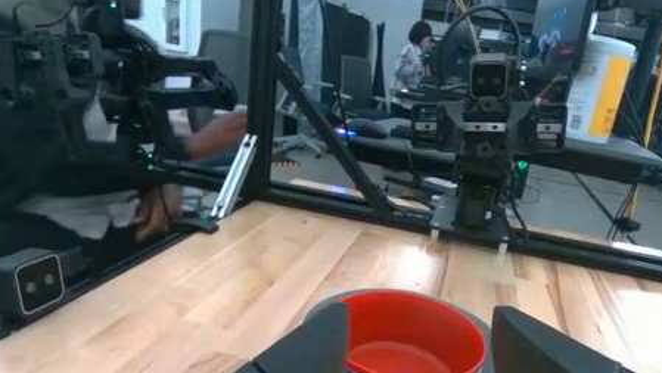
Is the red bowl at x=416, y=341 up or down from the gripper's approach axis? down
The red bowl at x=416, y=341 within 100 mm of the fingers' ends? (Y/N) N
